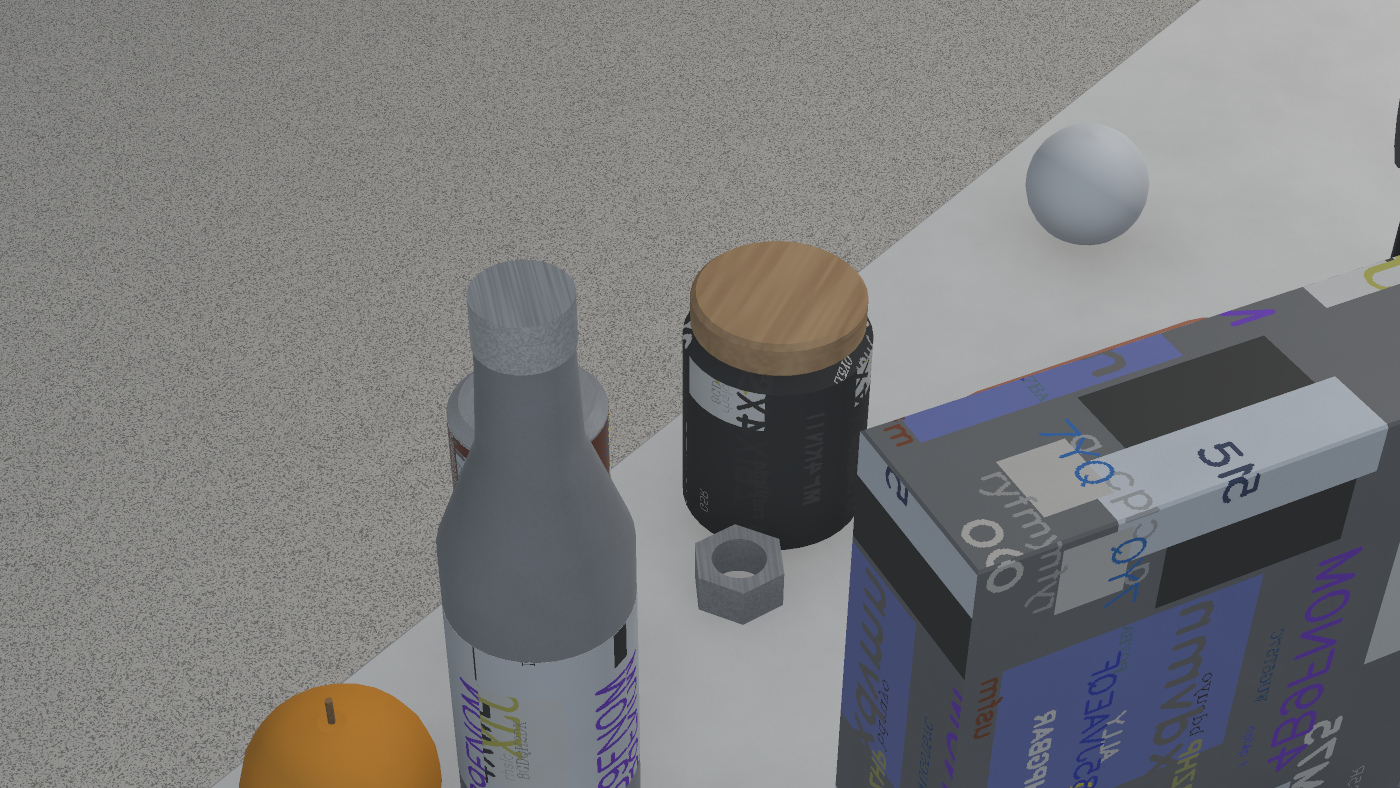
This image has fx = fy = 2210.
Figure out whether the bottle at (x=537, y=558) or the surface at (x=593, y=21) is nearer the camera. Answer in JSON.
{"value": "bottle at (x=537, y=558)"}

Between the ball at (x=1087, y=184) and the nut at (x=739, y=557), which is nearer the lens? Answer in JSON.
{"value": "nut"}

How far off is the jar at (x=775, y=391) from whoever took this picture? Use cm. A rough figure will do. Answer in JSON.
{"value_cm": 80}

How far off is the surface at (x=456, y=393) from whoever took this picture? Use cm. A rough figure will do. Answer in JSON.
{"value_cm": 72}

